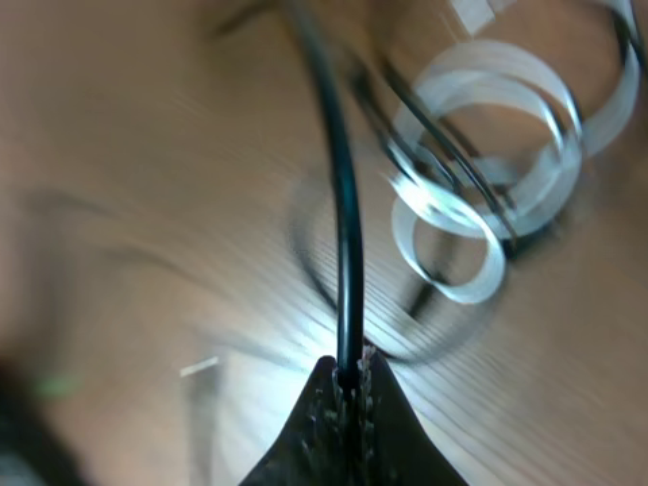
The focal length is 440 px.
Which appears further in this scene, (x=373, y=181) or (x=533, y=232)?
(x=373, y=181)

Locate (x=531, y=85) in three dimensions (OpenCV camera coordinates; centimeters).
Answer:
(11.0, -8.4, 22.8)

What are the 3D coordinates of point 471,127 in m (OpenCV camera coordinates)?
(0.082, -0.064, 0.240)

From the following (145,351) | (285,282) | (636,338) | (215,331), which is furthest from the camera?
(145,351)

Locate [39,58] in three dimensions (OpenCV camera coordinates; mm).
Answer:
(-241, -157, 377)

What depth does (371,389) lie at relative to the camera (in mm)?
75

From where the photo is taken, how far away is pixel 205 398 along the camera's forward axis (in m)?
0.313

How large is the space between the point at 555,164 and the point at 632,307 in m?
0.081

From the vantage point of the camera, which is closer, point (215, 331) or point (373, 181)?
point (373, 181)

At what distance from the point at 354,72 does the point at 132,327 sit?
0.809ft

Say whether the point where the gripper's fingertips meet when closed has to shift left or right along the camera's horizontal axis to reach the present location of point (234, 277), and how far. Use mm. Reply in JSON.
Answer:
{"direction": "left", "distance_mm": 65}

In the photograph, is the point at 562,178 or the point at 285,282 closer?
the point at 562,178

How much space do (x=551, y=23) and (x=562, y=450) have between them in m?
0.224

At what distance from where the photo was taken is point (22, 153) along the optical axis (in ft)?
1.269

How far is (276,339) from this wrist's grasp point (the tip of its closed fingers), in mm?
200

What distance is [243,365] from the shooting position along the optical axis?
11.83 inches

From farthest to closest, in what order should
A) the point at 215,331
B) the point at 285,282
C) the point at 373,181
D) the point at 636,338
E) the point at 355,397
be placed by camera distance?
1. the point at 215,331
2. the point at 285,282
3. the point at 373,181
4. the point at 636,338
5. the point at 355,397

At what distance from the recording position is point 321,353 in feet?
0.911

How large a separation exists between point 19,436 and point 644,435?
0.447 meters

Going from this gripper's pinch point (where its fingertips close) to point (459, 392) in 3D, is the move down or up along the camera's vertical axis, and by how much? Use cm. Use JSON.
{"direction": "down", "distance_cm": 5.0}

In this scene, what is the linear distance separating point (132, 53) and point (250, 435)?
0.294m

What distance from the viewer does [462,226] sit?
24.3cm

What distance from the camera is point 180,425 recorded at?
1.058 feet

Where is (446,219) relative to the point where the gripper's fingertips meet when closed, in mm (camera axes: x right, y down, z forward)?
(66, -48, 151)

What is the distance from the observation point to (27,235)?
15.19 inches

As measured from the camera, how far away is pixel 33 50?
1.249ft

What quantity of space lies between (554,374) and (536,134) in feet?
0.418
